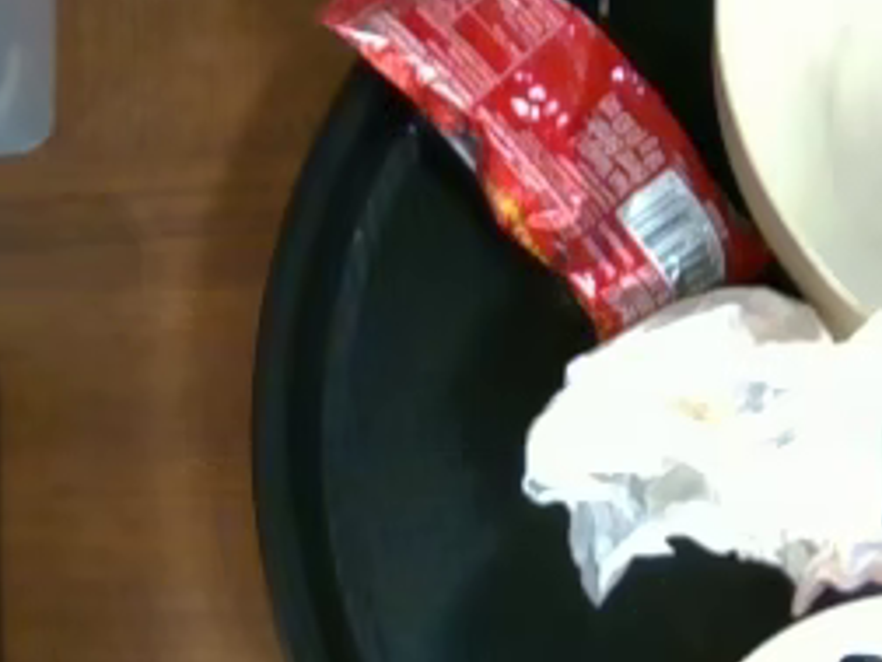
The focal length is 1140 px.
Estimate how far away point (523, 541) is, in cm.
27.3
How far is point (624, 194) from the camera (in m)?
0.269
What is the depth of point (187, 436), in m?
0.289
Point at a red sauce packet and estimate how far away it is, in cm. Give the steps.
Pixel: (526, 89)
Endpoints: (483, 189), (625, 64)
Apparent size = √((625 - 483)² + (189 - 64)²) = 189 px
Physical size ≈ 4.5 cm
Distance from the camera = focal length · physical size / apparent size = 1140 · 4.5 / 189 = 27.1 cm
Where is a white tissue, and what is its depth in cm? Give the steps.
Pixel: (705, 436)
Endpoints: (526, 473), (881, 438)
Apparent size = √((881 - 526)² + (473 - 438)²) = 357 px
Physical size ≈ 7.8 cm
Distance from the camera = focal length · physical size / apparent size = 1140 · 7.8 / 357 = 24.9 cm
